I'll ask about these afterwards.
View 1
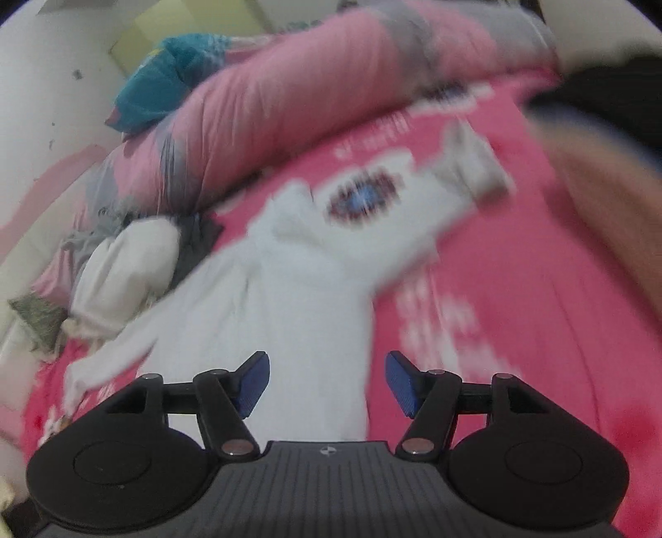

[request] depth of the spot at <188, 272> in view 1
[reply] approx. 0.573m
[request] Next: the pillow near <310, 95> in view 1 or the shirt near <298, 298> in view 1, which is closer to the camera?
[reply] the shirt
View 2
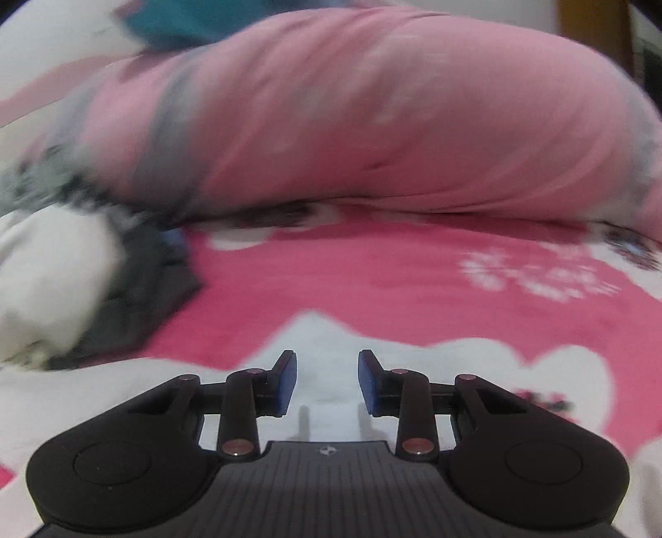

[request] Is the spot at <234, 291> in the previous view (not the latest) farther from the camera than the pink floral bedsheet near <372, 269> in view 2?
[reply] yes
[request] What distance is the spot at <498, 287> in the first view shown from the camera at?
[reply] approx. 0.267m
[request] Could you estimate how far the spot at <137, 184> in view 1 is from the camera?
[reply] approx. 0.629m
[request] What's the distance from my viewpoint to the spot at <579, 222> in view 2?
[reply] approx. 0.314m
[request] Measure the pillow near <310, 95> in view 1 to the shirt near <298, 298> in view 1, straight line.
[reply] approx. 0.447m
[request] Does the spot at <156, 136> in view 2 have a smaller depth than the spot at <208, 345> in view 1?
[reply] yes
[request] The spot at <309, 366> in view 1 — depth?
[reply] approx. 0.304m
